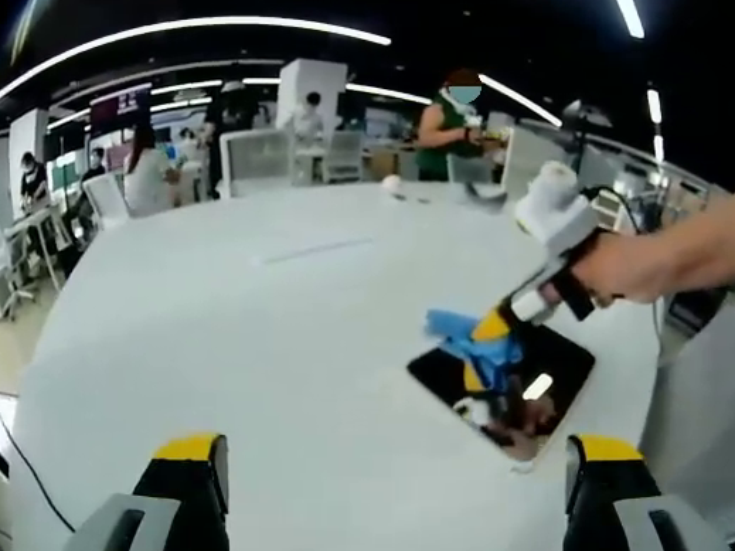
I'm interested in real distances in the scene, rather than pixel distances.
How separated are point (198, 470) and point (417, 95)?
255.85 inches

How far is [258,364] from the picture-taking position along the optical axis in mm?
295

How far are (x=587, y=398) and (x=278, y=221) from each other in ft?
2.40

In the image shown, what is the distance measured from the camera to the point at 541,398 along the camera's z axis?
0.26m

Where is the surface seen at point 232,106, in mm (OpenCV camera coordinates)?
(-1022, -1287, 1856)

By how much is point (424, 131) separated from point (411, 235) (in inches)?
50.54

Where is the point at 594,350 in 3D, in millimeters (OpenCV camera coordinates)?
(324, 100, 333)

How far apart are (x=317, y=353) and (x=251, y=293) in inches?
6.54

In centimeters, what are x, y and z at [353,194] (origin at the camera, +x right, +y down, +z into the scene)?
(-5.3, -29.2, 106.4)

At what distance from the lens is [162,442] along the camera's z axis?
19.1 centimetres

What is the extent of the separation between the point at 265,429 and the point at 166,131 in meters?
6.60

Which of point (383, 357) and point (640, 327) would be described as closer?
point (383, 357)

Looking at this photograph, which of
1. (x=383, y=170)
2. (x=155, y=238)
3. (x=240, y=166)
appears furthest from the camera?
(x=383, y=170)

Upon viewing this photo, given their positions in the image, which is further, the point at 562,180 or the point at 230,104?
the point at 230,104

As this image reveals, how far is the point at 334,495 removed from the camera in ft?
0.58

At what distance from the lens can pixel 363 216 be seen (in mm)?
820

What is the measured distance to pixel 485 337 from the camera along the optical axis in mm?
302

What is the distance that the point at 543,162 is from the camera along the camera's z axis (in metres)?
1.33

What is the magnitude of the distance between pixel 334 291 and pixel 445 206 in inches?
28.22

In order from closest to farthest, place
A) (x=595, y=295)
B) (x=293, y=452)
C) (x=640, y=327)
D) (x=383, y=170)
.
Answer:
1. (x=293, y=452)
2. (x=595, y=295)
3. (x=640, y=327)
4. (x=383, y=170)

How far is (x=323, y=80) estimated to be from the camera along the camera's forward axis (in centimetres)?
496.3

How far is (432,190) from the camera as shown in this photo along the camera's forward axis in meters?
1.30

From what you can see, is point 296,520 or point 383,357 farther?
point 383,357
